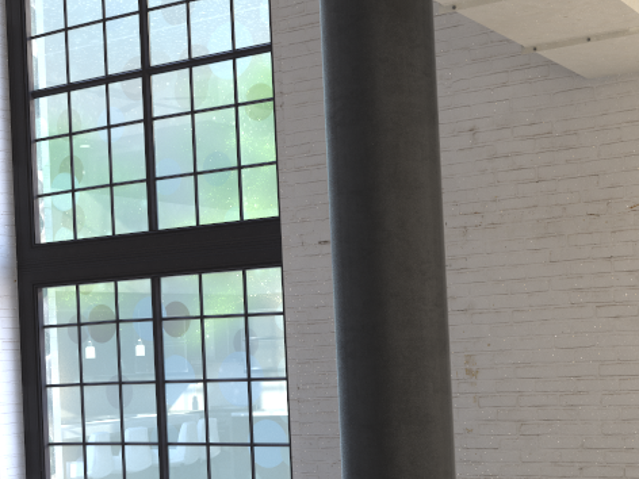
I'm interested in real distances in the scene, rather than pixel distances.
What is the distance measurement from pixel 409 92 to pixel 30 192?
4168mm

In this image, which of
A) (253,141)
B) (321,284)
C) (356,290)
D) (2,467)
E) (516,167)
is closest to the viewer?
(356,290)

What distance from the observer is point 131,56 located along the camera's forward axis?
27.5 feet

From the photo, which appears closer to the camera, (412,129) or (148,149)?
(412,129)

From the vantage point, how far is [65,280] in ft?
28.0

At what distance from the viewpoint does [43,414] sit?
8.61 m

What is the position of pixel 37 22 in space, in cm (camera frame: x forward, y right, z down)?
(887, -205, -157)

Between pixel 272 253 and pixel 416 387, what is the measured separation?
8.25 ft

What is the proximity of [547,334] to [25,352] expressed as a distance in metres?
4.10

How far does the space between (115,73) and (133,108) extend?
0.98ft

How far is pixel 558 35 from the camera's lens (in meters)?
5.41

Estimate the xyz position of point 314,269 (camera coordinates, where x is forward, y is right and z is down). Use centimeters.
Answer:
(716, -3, 18)

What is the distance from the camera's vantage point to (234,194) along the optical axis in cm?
789

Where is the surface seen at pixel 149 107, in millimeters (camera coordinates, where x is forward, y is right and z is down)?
(8263, -1156, -893)

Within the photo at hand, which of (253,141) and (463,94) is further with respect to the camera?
(253,141)

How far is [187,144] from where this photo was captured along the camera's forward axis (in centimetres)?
811

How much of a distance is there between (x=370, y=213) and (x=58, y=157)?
397 centimetres

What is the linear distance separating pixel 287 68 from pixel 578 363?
2.52 meters

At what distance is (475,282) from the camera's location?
6.62 meters

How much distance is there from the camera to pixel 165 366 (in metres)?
8.12

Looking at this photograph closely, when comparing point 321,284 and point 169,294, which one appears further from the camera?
point 169,294

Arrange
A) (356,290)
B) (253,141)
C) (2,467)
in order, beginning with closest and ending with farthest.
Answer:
(356,290)
(253,141)
(2,467)

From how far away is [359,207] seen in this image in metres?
5.39
